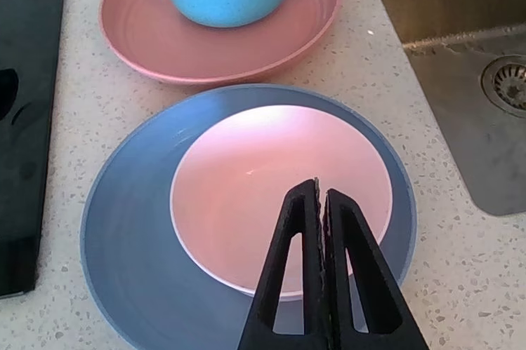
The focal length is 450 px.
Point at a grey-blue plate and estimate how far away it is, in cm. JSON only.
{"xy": [138, 288], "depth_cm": 26.3}
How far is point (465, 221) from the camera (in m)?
0.29
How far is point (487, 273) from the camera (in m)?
0.27
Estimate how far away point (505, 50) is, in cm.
64.8
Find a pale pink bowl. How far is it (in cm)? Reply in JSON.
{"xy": [244, 184], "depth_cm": 29.0}
